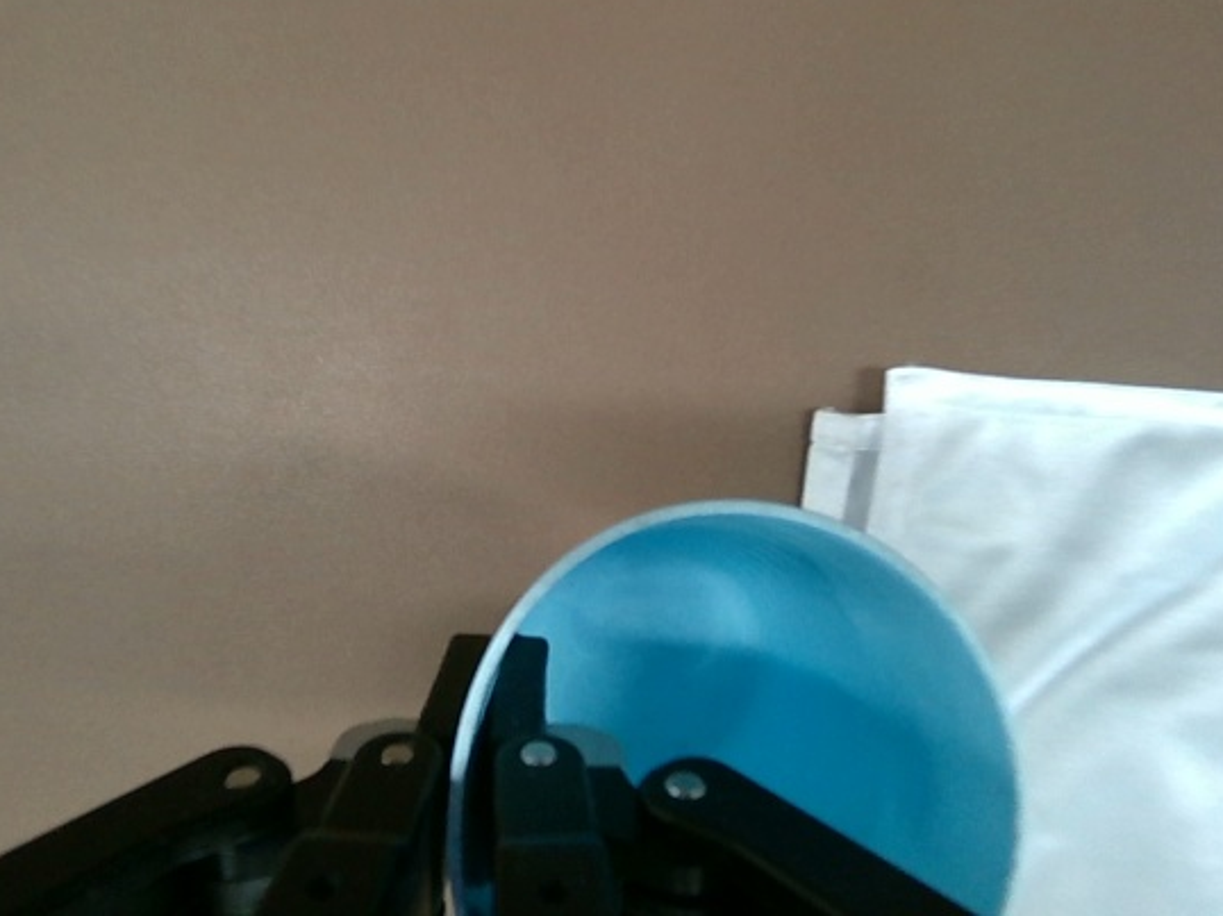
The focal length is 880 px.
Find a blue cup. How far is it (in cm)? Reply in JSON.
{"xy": [755, 637], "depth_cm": 18.2}
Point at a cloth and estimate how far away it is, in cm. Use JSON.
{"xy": [1090, 519], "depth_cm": 25.0}
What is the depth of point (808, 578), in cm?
16.7
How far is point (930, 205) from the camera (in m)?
0.258
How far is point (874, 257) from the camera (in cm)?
25.7
